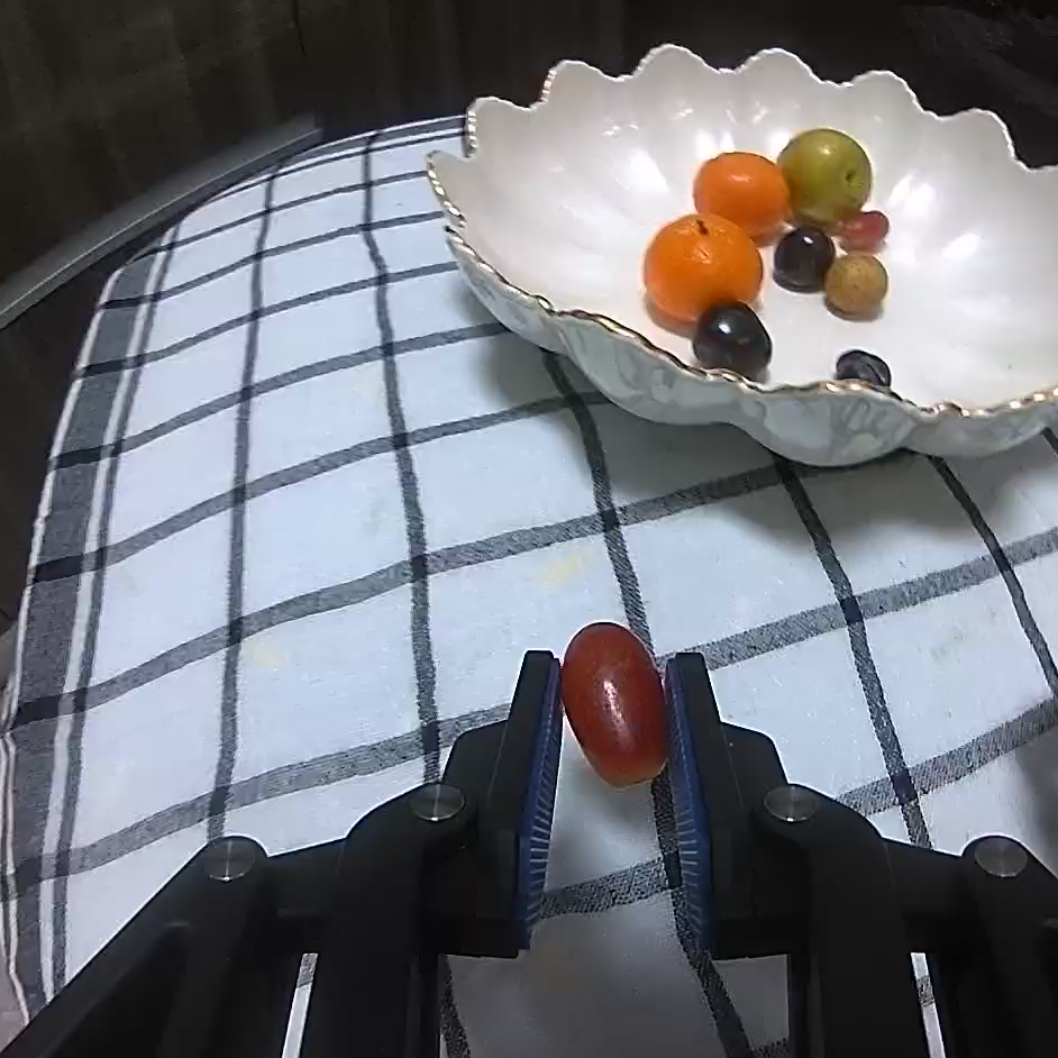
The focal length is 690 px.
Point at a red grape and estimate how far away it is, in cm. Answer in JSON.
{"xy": [610, 684], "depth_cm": 11.4}
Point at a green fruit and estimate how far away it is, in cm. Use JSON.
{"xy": [822, 166], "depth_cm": 28.1}
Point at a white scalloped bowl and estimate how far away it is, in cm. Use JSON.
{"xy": [1003, 319], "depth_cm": 26.0}
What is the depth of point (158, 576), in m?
0.192
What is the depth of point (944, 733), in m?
0.166
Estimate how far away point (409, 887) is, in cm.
6.3
